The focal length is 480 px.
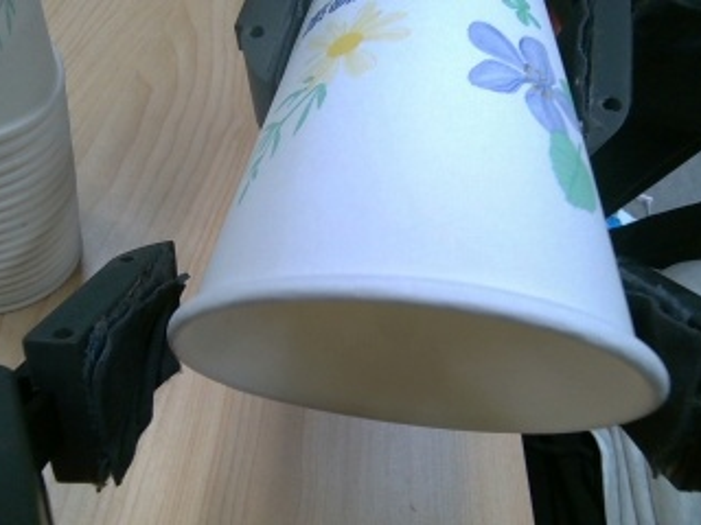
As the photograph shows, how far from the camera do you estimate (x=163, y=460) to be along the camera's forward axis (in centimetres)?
18.2

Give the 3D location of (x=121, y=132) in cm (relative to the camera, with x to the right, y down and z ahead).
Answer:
(-13.2, -7.5, 26.5)

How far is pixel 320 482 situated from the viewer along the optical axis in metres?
0.201

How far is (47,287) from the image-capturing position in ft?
0.641

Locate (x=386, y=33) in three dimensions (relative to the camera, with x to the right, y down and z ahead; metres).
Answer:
(0.005, -0.032, 0.067)

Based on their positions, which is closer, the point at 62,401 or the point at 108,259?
the point at 62,401

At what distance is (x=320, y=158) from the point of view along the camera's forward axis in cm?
5.9

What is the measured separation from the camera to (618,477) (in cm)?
23.7

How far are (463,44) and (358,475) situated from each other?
0.620 ft

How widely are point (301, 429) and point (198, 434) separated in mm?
45

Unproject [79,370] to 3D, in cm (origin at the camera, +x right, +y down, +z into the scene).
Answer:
(-3.9, 1.5, 6.5)

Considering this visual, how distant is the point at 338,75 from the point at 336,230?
0.085ft

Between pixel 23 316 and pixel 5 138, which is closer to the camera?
pixel 5 138

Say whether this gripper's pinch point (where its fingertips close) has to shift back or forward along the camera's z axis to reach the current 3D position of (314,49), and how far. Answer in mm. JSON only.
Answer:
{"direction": "back", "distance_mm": 42}

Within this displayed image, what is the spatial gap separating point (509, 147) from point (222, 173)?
240 mm

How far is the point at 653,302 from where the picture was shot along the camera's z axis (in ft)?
0.255

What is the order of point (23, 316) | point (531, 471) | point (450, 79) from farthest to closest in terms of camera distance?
point (531, 471) > point (23, 316) > point (450, 79)

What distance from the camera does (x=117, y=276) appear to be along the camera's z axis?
0.266ft

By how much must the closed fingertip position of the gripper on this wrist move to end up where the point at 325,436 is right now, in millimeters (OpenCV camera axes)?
(-13, 71, 99)

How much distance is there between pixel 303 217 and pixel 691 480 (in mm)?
72

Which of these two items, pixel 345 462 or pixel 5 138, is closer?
pixel 5 138

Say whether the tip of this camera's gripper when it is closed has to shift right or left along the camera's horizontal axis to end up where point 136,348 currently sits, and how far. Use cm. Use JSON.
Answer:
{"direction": "left", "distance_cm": 3.7}

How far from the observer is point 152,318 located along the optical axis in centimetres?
8.1

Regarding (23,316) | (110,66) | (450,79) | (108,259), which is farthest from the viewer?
(110,66)

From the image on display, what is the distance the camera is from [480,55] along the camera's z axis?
65 mm

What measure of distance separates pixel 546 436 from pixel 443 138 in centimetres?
24.3

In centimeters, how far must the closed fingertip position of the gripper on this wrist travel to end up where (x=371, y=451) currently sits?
13.0
